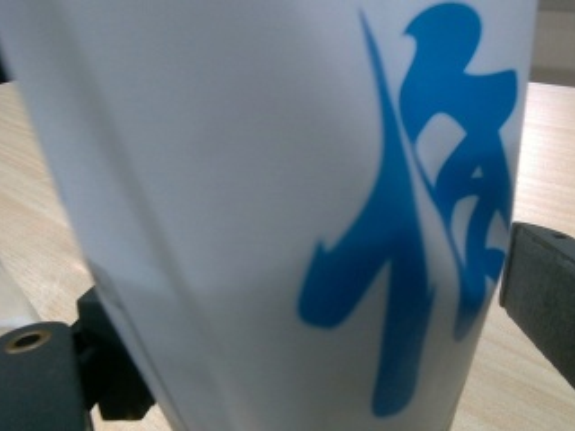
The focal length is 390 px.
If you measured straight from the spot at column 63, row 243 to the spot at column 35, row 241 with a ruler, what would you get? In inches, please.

About 0.8 inches

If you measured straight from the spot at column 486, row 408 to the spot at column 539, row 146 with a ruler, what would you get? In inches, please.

About 8.4 inches

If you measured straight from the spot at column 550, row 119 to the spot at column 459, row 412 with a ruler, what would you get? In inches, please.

About 10.7 inches

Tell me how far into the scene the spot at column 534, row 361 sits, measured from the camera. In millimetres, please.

About 141 millimetres

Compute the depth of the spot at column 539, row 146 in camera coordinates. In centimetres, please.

About 26.7 centimetres

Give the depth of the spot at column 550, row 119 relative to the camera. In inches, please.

About 11.8 inches

